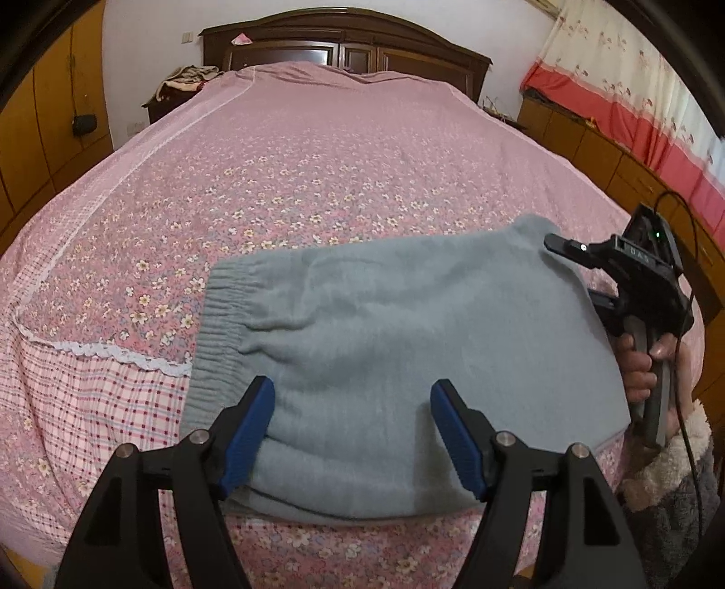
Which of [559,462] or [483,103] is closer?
[559,462]

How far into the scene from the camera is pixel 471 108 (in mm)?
1243

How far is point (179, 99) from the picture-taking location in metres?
1.153

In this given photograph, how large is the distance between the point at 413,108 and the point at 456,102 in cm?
73.4

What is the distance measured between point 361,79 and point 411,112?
2.902 ft

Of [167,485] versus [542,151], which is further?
[542,151]

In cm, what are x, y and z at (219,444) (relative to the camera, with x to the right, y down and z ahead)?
(-4.2, 4.2, 7.3)

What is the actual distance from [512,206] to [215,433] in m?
0.532

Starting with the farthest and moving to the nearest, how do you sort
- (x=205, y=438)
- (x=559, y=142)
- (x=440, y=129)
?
(x=559, y=142), (x=440, y=129), (x=205, y=438)

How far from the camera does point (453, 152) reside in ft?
1.816

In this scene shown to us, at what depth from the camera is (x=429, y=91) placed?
49.17 inches

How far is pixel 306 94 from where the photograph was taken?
2.894 ft

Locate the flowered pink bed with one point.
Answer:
[317,159]

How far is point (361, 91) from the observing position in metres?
1.048

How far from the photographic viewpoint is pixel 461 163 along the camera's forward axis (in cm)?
51.0

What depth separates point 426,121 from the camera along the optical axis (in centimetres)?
73.9

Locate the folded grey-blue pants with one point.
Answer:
(385,345)

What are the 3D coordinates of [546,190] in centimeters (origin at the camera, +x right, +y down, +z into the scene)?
(50.0, -30.8, 53.5)

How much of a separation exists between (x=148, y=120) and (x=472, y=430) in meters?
2.785
